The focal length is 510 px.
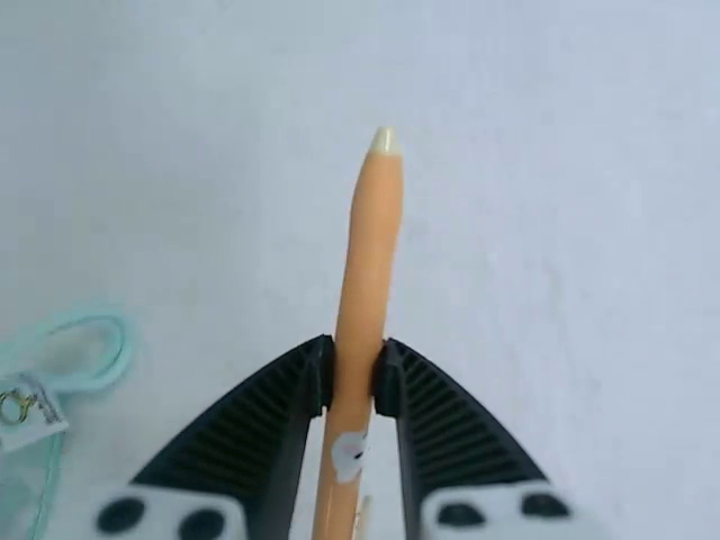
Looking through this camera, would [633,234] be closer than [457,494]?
No

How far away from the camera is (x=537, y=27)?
218mm

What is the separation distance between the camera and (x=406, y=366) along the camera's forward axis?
0.395 feet

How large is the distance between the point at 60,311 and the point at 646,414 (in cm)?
28.7

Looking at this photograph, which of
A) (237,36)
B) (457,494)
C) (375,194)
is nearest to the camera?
(457,494)

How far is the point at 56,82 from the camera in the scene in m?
0.228

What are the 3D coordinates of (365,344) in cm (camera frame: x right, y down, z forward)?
(-0.1, 1.9, 12.8)

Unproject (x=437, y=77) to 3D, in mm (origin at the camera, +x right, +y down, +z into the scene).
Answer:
(29, -85, 223)

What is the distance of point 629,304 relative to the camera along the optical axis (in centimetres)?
23.6

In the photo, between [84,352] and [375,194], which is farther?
[84,352]

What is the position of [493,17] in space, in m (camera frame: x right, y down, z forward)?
(0.053, -0.109, 0.219)

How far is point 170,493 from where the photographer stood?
0.077 metres

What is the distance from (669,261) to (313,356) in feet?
0.621

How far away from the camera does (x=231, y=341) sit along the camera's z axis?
24.3 centimetres

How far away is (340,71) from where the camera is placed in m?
0.223

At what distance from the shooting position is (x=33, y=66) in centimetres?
22.8

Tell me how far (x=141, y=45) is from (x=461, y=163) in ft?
0.497

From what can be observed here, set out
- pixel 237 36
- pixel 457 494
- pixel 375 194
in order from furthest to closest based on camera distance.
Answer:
pixel 237 36, pixel 375 194, pixel 457 494

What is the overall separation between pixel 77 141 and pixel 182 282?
0.258 feet

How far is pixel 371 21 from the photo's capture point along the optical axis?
22.0 cm

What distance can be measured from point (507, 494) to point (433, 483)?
0.013 m

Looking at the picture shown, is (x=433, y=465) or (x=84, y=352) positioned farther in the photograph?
(x=84, y=352)

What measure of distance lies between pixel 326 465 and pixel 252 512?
62 mm
